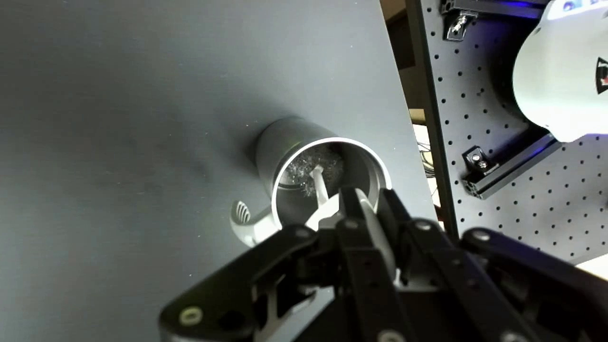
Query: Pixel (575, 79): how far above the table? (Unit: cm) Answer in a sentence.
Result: Measured up from the table, pixel (575, 79) is at 11.4 cm.
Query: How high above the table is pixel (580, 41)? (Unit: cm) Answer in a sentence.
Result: Relative to the table, the height of pixel (580, 41) is 10.9 cm.
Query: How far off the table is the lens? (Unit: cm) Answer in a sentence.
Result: The lens's height over the table is 45.5 cm.
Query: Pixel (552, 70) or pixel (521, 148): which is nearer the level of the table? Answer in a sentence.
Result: The one that's lower is pixel (521, 148).
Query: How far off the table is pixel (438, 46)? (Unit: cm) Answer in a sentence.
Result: Measured up from the table, pixel (438, 46) is at 0.0 cm.
